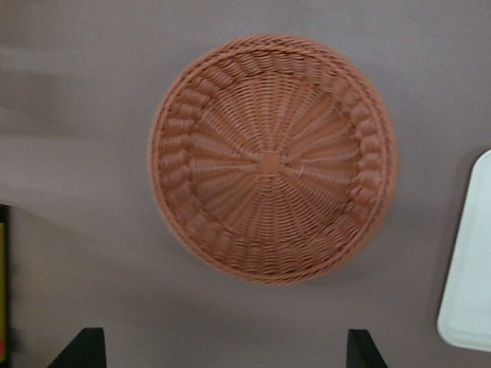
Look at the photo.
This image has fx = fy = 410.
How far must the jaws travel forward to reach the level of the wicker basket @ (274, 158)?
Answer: 370 millimeters
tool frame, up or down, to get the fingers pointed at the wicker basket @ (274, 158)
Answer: Up
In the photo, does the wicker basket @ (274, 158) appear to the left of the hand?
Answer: No
